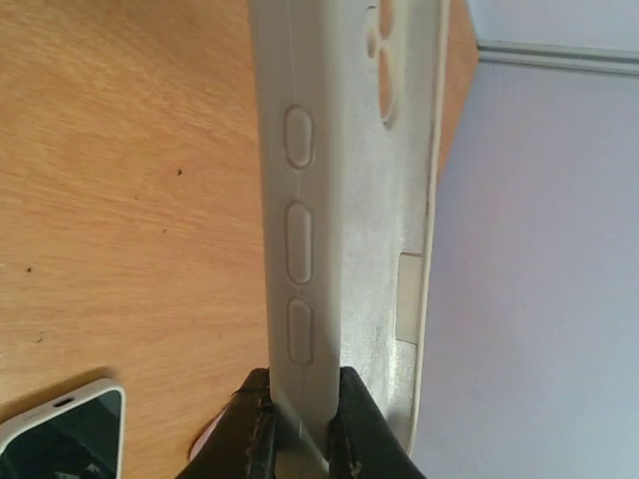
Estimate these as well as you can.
Q1. Distance of point (517,189) from the lens? I need it in m. A rough figure will do.
A1. 0.76 metres

Q2. What depth does the camera see point (114,397) at? I need it in m. A rough figure will do.
A2. 0.27 metres

Q3. Point (69,82) vs point (444,357), which is nearer the lens?
A3. point (69,82)

Q4. How far into the scene is point (57,377), counting from the camera? I need it in m. A rough figure will do.
A4. 0.24 metres

